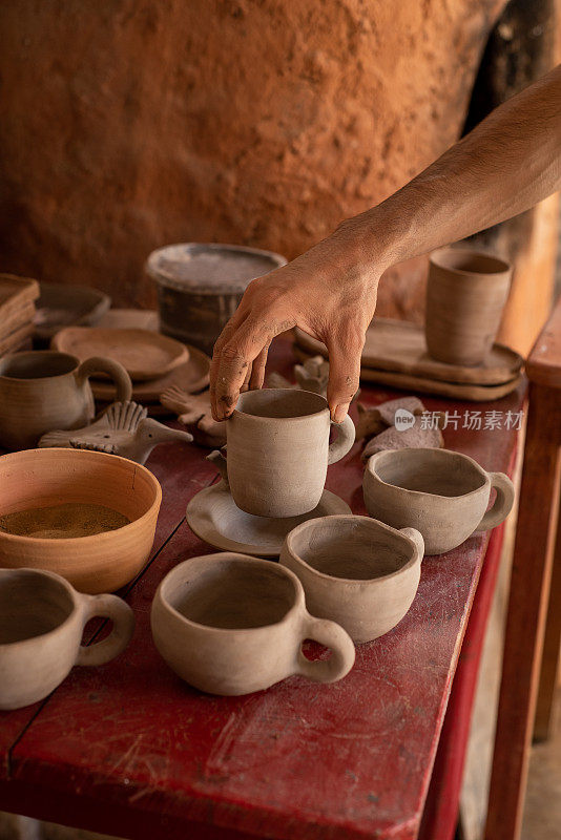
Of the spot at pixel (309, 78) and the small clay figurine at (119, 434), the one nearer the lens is the small clay figurine at (119, 434).
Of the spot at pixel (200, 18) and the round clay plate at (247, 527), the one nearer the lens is the round clay plate at (247, 527).
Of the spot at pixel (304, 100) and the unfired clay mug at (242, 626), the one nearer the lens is the unfired clay mug at (242, 626).
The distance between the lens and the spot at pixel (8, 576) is 85.2 cm.
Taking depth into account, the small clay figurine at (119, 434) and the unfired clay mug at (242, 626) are 28.1 cm apart.
